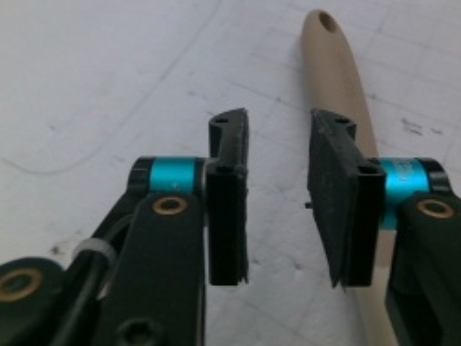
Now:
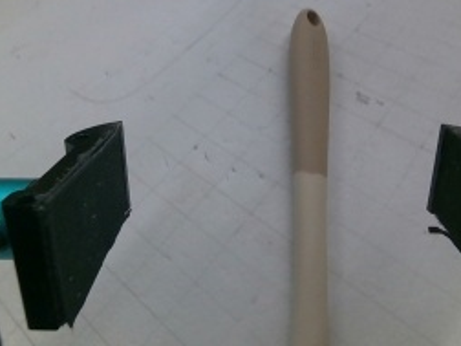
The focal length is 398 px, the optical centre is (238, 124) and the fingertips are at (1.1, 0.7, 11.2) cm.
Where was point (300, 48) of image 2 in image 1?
[319, 65]
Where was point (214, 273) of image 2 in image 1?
out of view
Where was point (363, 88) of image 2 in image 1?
[409, 113]
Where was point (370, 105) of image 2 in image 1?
[425, 136]
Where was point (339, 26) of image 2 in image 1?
[356, 28]
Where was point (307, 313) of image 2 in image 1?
out of view
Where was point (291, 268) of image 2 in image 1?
out of view
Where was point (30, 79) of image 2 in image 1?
out of view
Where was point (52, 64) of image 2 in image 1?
out of view
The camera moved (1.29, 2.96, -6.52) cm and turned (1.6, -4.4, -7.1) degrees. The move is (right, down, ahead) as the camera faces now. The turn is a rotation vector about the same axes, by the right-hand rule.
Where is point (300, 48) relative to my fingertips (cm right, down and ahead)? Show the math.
In image 1: (319, 65)
Lens distortion: small
Without the rotation = (319, 65) rotated by (-1.6, 4.4, 7.1) degrees = (357, 88)
Shift in x = 357 - 300 = 57 px
Pixels from centre = 357 - 238 = 119 px
Depth = (focal length * move right - pixels from centre * move ahead) / shift = (398 * 1.29 - 119 * (-6.52)) / 57 = (513.42 - (-775.88)) / 57 = 1289.3 / 57 = 22.6 cm
Right of the camera = (x - centre x) * depth / focal length = (300 - 238) * 22.6 / 398 = 3.5 cm
Down from the camera = (y - centre y) * depth / focal length = (48 - 124) * 22.6 / 398 = -4.3 cm
Offset = (right, down, depth) - fingertips = (3.5, -4.3, 22.6) - (1.1, 0.7, 11.2) = (2.4, -5.0, 11.4) cm
If I closed now, would that point be between the fingertips? no
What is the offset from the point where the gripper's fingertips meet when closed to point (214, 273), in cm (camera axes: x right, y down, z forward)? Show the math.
In image 1: out of view, so can't triangulate
Estimated depth ~ 17.0 cm
Right of the camera = (x - centre x) * depth / focal length = (214 - 238) * 17.0 / 398 = -1.0 cm
Down from the camera = (y - centre y) * depth / focal length = (273 - 124) * 17.0 / 398 = 6.4 cm
Offset = (right, down, depth) - fingertips = (-1.0, 6.4, 17.0) - (1.1, 0.7, 11.2) = (-2.1, 5.7, 5.8) cm
If I closed now, would that point be between the fingertips? no
